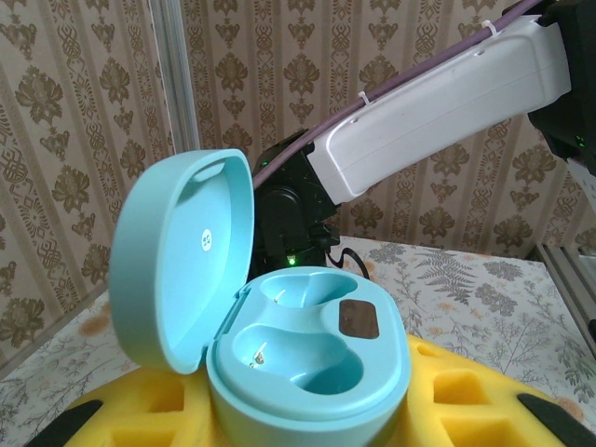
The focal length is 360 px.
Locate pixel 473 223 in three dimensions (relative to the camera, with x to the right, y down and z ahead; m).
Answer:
(0.337, 0.000, 0.706)

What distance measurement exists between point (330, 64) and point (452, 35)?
203 millimetres

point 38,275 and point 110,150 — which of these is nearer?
point 38,275

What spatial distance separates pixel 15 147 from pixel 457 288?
2.159 feet

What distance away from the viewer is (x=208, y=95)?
0.736m

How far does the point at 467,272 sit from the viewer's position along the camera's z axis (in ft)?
2.023

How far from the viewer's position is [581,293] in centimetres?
56.5

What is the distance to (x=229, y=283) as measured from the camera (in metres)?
0.098

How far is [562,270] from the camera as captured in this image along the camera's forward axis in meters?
0.617

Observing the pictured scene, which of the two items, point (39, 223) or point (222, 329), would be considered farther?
point (39, 223)

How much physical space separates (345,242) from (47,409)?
0.510 m

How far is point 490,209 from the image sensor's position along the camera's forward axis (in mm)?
684

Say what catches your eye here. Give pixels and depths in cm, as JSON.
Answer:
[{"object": "teal charging case", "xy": [303, 349], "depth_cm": 7.3}]

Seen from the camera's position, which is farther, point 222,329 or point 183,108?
point 183,108

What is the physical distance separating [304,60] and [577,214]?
564 millimetres

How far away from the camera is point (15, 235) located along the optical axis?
0.470 m

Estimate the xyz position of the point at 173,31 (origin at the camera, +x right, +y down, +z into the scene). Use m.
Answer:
(-0.239, -0.361, 0.673)

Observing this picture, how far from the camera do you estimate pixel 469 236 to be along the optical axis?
72.1cm
